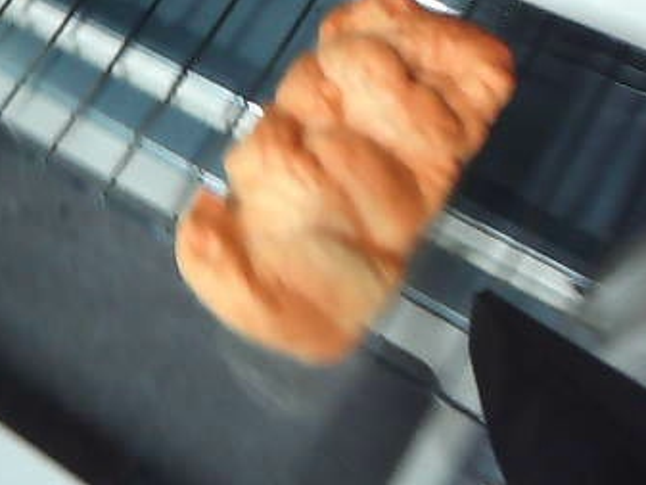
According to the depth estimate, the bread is 213mm from the camera.
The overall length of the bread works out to 99mm.
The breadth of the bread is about 50mm.
